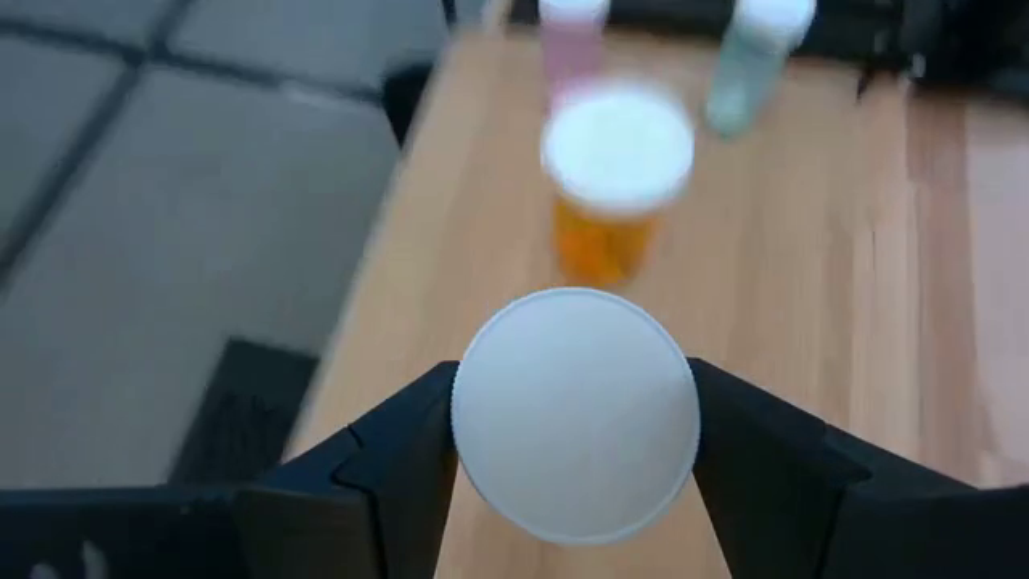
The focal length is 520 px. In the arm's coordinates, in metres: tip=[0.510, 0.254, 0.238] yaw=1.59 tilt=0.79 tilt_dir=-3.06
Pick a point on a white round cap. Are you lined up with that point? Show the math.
White round cap: at (576, 412)
Spot straight below the gripper: (567, 385)
Offset right in the picture ≈ 0.001 m
Offset up in the picture ≈ -0.009 m
Picture right, in the arm's axes = (cos(yaw), sin(yaw)) = (cos(1.59), sin(1.59)) = (-0.019, 1.000)
Picture up, in the arm's axes = (-sin(yaw), cos(yaw)) = (-1.000, -0.019)
Move = offset right × picture right + offset up × picture up = 0.001 × (-0.019, 1.000) + (-0.009) × (-1.000, -0.019) = (0.009, 0.001) m
New position = tip + move = (0.510, 0.254) + (0.009, 0.001) = (0.519, 0.255) m
Distance to move = √(0.009² + 0.001²) = 0.009 m
Lined up (within 0.02 m)? 0.009 < 0.02, so yes
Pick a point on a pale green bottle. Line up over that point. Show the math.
Pale green bottle: at (750, 58)
Spot straight below the gripper: (567, 385)
Offset right in the picture ≈ 0.076 m
Offset up in the picture ≈ 0.138 m
Picture right, in the arm's axes = (cos(yaw), sin(yaw)) = (cos(1.59), sin(1.59)) = (-0.019, 1.000)
Picture up, in the arm's axes = (-sin(yaw), cos(yaw)) = (-1.000, -0.019)
Move = offset right × picture right + offset up × picture up = 0.076 × (-0.019, 1.000) + 0.138 × (-1.000, -0.019) = (-0.139, 0.073) m
New position = tip + move = (0.510, 0.254) + (-0.139, 0.073) = (0.371, 0.327) m
Distance to move = √((-0.139)² + 0.073²) = 0.157 m
Already lined up (within 0.02 m)? 0.157 ≥ 0.02, so no
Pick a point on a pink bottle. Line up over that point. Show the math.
Pink bottle: at (571, 39)
Spot straight below the gripper: (567, 385)
Offset right in the picture ≈ 0.008 m
Offset up in the picture ≈ 0.142 m
Picture right, in the arm's axes = (cos(yaw), sin(yaw)) = (cos(1.59), sin(1.59)) = (-0.019, 1.000)
Picture up, in the arm's axes = (-sin(yaw), cos(yaw)) = (-1.000, -0.019)
Move = offset right × picture right + offset up × picture up = 0.008 × (-0.019, 1.000) + 0.142 × (-1.000, -0.019) = (-0.142, 0.005) m
New position = tip + move = (0.510, 0.254) + (-0.142, 0.005) = (0.368, 0.259) m
Distance to move = √((-0.142)² + 0.005²) = 0.142 m
Already lined up (within 0.02 m)? 0.142 ≥ 0.02, so no
